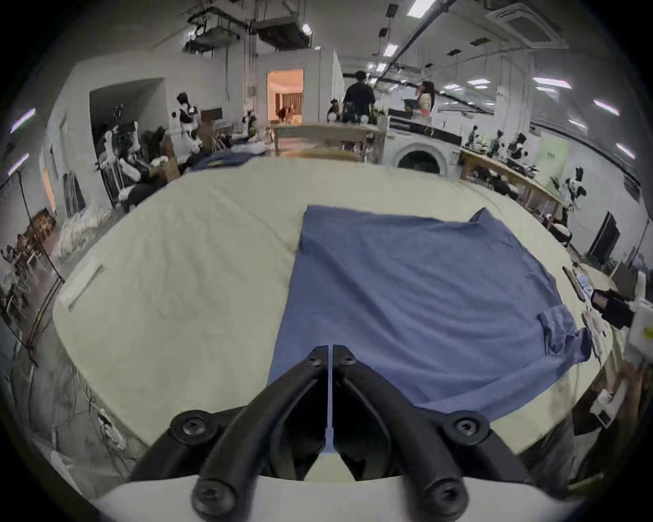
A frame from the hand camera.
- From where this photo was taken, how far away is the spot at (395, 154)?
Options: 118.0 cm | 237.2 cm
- 118.0 cm
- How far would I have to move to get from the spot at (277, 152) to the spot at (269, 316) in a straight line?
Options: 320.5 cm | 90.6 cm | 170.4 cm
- 170.4 cm
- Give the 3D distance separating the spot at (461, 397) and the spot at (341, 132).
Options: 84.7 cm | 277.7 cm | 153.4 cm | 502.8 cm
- 153.4 cm
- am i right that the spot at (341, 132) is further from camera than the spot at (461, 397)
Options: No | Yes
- Yes
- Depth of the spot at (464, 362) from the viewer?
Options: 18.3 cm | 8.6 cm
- 18.3 cm
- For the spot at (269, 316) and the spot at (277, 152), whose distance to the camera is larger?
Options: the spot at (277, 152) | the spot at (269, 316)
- the spot at (277, 152)
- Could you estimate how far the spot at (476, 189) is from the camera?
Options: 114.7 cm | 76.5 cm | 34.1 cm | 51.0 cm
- 76.5 cm
